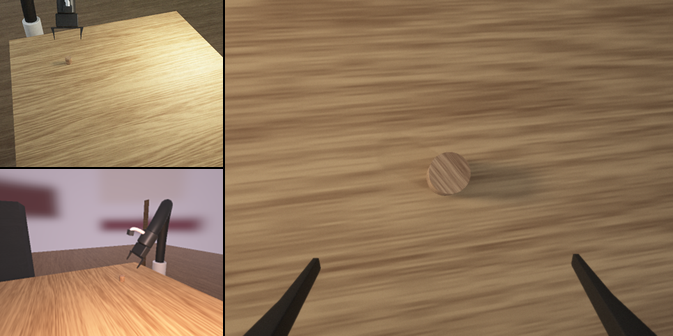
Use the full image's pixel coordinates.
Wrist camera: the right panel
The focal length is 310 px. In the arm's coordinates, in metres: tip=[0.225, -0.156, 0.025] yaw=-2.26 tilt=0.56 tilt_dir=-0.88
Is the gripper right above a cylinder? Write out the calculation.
Cylinder: at (448, 173)
Going straight down, the gripper lands at: (431, 240)
Offset right in the image ≈ 0.010 m
Offset up in the image ≈ 0.043 m
Image right, in the arm's axes = (cos(yaw), sin(yaw)) = (cos(-2.26), sin(-2.26)) = (-0.636, -0.772)
Image up, in the arm's axes = (-sin(yaw), cos(yaw)) = (0.772, -0.636)
Move = offset right × image right + offset up × image up = 0.010 × (-0.636, -0.772) + 0.043 × (0.772, -0.636) = (0.027, -0.035) m
Goal = tip + move = (0.225, -0.156) + (0.027, -0.035) = (0.252, -0.191) m
Distance to move = √(0.027² + (-0.035)²) = 0.044 m
Lined up (within 0.02 m)? 0.044 ≥ 0.02, so no
